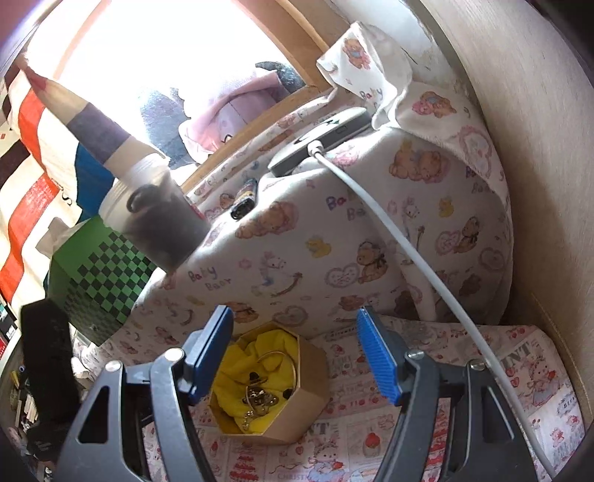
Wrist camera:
- Which sits in front relative to the camera, the spot at pixel <170, 233> or the spot at pixel <361, 395>?
= spot at pixel <361, 395>
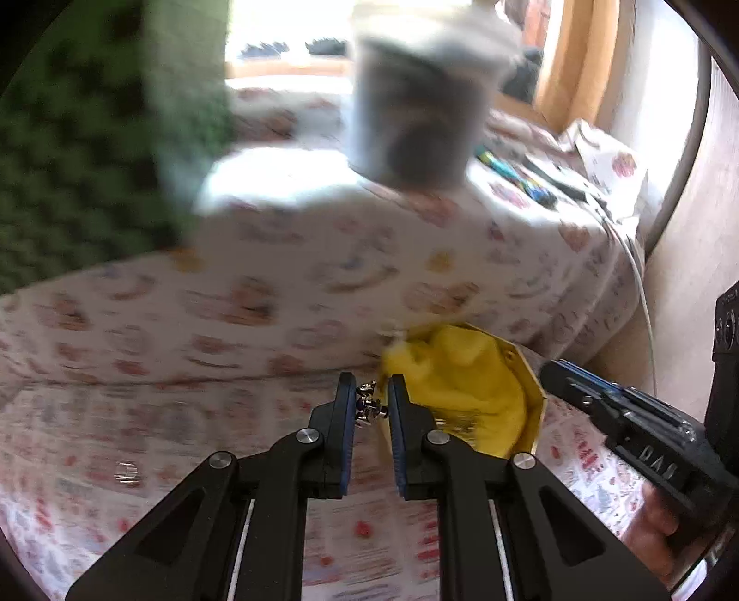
- Which sits in front relative to the camera, the spot at pixel <367, 513> or the spot at pixel <176, 119>?
= spot at pixel <176, 119>
